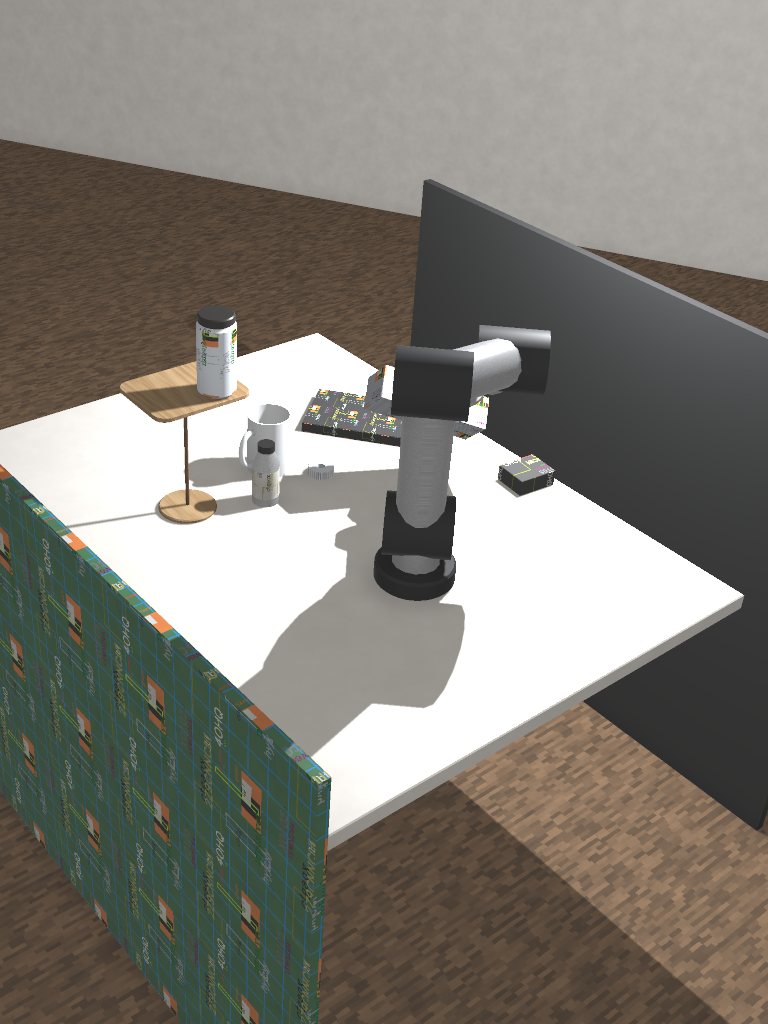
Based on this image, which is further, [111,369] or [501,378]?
[111,369]

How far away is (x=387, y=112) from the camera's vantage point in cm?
531.5

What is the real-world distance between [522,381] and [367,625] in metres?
0.447

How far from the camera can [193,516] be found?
224.1cm

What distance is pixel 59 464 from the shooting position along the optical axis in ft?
7.762

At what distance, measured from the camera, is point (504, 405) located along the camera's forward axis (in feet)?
9.564

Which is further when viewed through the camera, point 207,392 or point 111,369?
point 111,369

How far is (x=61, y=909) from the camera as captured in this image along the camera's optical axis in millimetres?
2461

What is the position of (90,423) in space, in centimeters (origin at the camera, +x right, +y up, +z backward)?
(-55.8, 16.8, -249.2)

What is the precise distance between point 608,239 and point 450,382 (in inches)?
144.03

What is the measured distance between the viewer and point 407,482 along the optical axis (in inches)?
78.18

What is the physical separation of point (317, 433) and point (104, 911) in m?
0.971

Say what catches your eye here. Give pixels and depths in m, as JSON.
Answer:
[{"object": "mug", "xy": [267, 428], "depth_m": 2.311}, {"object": "jar", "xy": [216, 352], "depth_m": 2.067}]

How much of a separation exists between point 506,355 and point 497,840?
1138 millimetres

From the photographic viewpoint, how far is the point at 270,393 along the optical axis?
2.632 m

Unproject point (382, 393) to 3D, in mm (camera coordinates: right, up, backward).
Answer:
(-3, 202, -2239)

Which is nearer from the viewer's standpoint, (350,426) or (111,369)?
(350,426)

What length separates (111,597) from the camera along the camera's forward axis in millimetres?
1902
